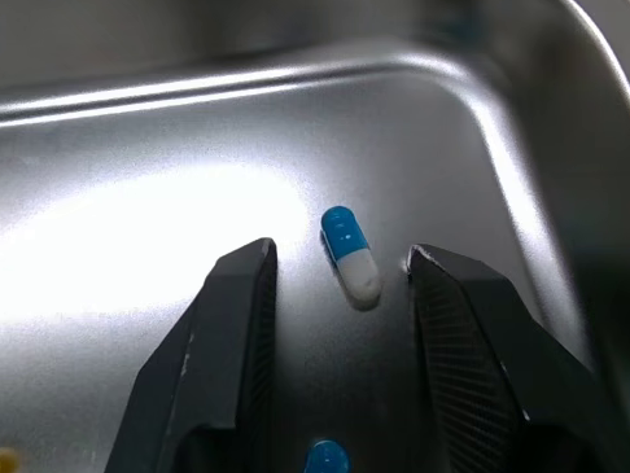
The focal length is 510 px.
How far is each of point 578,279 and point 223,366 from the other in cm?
7.4

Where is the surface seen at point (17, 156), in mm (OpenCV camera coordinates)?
(-66, -18, 110)

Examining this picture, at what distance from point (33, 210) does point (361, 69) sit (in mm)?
80

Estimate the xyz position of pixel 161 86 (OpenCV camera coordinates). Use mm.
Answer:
(-36, -35, 114)

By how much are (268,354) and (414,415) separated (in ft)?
0.111

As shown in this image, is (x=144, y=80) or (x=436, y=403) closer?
(x=436, y=403)

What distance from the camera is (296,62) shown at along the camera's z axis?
11.6 cm

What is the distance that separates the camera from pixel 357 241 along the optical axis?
10.0cm

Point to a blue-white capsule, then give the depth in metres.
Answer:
(350, 257), 0.100 metres

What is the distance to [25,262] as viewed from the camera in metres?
0.102

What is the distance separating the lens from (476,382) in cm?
6.9

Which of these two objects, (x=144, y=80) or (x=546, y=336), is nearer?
(x=546, y=336)

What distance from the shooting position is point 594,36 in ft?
0.311

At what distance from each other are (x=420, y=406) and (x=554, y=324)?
0.103 ft

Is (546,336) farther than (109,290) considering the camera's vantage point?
No

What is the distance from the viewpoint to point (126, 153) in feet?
0.364

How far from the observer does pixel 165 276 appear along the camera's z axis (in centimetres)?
10.2

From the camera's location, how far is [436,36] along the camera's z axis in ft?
0.377
